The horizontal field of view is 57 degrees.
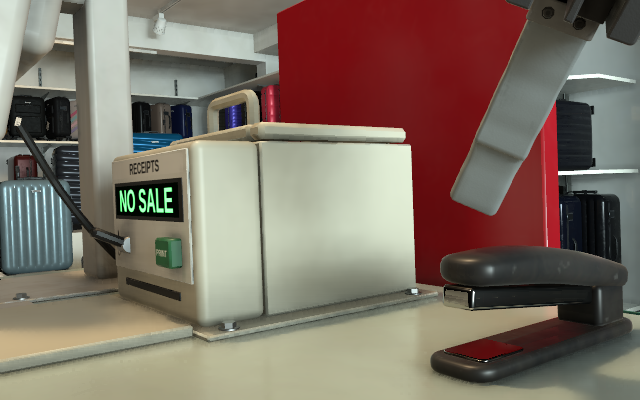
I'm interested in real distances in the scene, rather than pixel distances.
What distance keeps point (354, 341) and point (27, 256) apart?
397.1 centimetres

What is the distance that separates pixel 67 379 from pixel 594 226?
3.959m

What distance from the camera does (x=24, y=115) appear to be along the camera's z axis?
6420mm

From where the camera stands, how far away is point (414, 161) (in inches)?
22.90

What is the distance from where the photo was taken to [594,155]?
4.081 m

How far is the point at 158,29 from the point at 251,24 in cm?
104.4

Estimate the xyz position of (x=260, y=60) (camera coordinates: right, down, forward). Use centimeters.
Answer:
(-67.1, -157.4, 665.3)

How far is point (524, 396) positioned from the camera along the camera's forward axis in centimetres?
25.4

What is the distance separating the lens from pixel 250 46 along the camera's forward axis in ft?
21.577

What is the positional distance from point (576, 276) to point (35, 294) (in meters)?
0.471

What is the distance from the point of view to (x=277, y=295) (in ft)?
1.373

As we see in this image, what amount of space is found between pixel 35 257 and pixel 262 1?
305.7cm

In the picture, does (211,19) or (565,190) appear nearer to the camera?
(565,190)

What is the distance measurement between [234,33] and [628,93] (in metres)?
4.087

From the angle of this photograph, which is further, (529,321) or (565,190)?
(565,190)

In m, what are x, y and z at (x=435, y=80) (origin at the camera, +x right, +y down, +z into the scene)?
(0.109, -0.113, 0.556)

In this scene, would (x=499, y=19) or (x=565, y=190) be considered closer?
(x=499, y=19)

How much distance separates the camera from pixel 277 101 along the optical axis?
249.07 inches

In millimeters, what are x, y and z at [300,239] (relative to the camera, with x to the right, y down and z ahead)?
(-14, 29, 431)

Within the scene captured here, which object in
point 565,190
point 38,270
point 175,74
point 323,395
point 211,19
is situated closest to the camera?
point 323,395

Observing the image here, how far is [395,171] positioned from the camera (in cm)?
48.9

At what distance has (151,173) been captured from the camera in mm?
435

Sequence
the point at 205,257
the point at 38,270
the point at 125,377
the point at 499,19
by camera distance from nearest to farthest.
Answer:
the point at 125,377 < the point at 205,257 < the point at 499,19 < the point at 38,270
